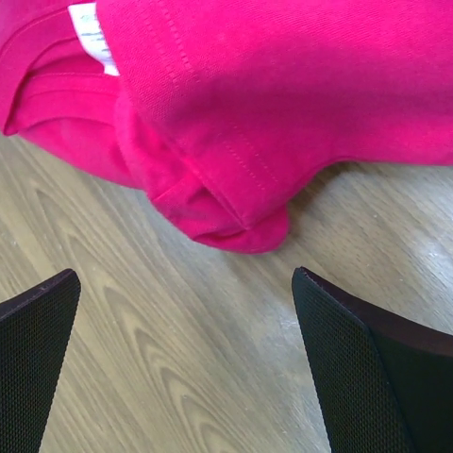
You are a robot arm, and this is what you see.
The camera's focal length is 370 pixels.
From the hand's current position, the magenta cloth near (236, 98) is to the right.
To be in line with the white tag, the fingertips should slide 0.051 metres to the left.
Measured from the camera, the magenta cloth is 0.130 metres away.
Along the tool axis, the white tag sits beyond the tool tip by 0.114 metres.
